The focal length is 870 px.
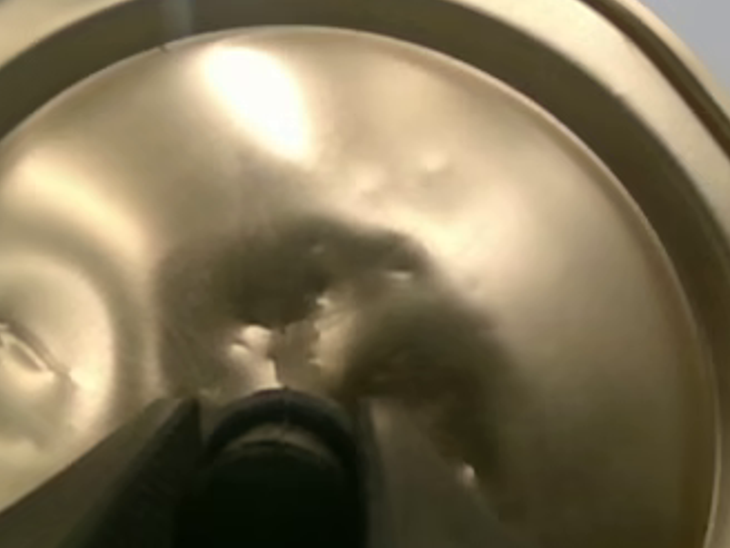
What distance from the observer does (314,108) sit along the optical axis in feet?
0.449

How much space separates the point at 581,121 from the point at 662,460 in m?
0.055

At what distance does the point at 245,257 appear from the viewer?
0.137 m

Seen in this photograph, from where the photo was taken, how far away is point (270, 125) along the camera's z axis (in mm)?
137

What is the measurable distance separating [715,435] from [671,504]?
13 millimetres

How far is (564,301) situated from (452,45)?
0.144 ft

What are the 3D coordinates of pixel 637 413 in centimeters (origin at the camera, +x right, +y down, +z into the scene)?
(4.3, 2.2, 13.9)

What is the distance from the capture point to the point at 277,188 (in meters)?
0.137

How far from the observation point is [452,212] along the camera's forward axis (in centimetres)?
13.7

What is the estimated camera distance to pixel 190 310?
0.452 feet

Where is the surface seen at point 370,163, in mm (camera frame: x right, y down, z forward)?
(1, -18, 137)

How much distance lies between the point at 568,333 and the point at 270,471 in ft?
0.174

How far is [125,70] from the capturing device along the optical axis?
0.137 m

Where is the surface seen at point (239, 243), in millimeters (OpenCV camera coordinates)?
(-20, -5, 137)

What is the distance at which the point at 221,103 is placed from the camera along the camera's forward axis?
137mm

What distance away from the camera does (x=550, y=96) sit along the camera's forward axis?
13.4cm

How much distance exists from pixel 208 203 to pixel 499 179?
1.82 inches

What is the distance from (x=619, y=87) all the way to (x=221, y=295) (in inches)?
2.71
